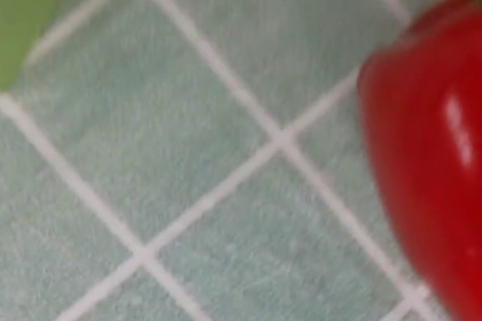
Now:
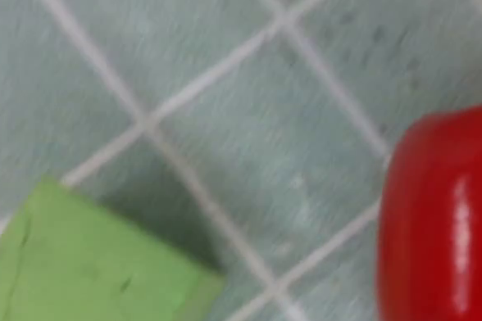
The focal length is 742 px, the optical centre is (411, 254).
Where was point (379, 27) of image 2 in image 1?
out of view
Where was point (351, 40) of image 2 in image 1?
out of view
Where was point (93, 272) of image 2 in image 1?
out of view
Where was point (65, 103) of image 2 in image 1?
out of view
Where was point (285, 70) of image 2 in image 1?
out of view
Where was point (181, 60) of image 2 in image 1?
out of view
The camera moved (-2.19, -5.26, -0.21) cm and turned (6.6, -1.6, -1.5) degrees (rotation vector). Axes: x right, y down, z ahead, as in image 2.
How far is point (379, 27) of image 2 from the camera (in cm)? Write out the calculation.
In image 1: out of view, so can't triangulate
Depth ≈ 18.5 cm
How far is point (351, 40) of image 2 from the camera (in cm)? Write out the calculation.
In image 1: out of view, so can't triangulate
Depth ≈ 18.4 cm
